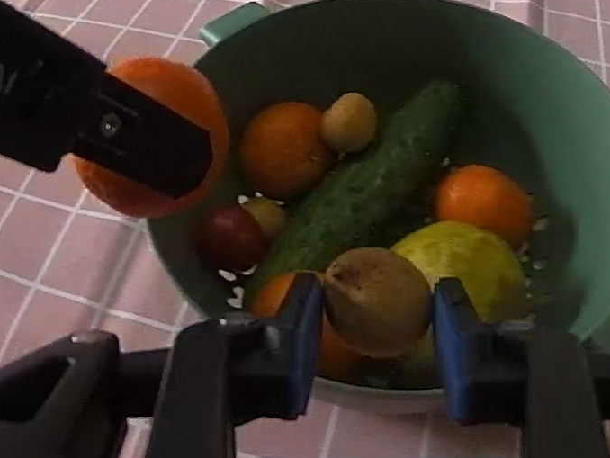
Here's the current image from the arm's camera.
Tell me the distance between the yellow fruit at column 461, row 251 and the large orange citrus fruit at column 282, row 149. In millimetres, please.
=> 96 millimetres.
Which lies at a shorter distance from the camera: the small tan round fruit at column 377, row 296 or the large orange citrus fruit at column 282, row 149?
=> The small tan round fruit.
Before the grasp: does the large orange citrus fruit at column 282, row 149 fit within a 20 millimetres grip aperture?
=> Nope.
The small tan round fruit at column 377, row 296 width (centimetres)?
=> 2.5 centimetres.
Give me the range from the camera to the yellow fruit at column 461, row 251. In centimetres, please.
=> 24.4 centimetres.
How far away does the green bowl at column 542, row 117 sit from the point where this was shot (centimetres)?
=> 31.4 centimetres.
